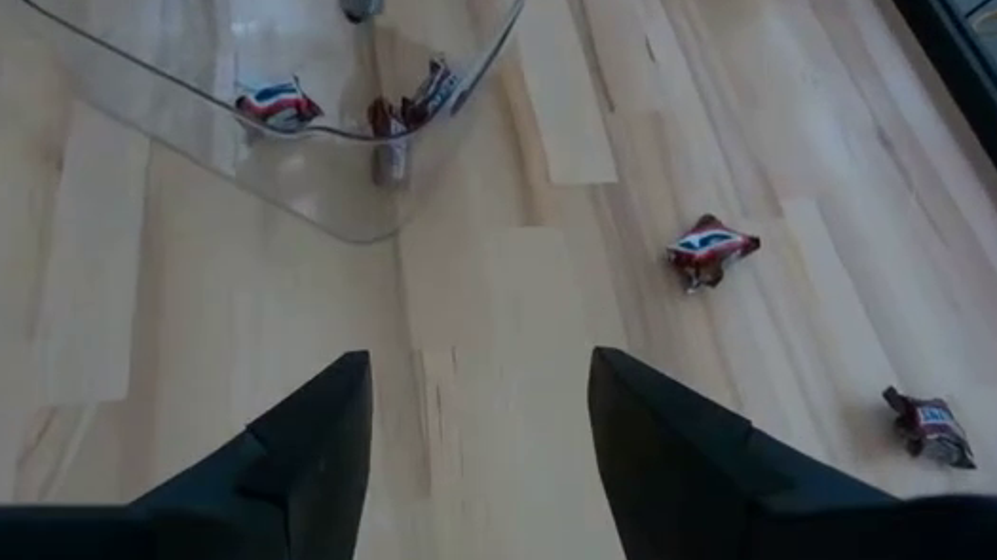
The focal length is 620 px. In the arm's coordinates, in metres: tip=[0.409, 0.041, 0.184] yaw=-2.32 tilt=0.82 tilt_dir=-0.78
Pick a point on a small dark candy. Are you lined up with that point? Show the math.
Small dark candy: pixel (927, 428)
Where the gripper would land if lowered straight down: (414, 498)
Gap right in the image ≈ 0.242 m
Gap up in the image ≈ 0.031 m
Image right, in the arm's axes = (cos(yaw), sin(yaw)) = (cos(-2.32), sin(-2.32)) = (-0.681, -0.732)
Image up, in the arm's axes = (-sin(yaw), cos(yaw)) = (0.732, -0.681)
Move = gap right * image right + gap up * image up = 0.242 * (-0.681, -0.732) + 0.031 * (0.732, -0.681) = (-0.142, -0.198) m
Target = tip + move = (0.409, 0.041) + (-0.142, -0.198) = (0.267, -0.157) m
Distance to move = sqrt((-0.142)^2 + (-0.198)^2) = 0.244 m
Lined up (within 0.02 m)? 0.244 >= 0.02, so no
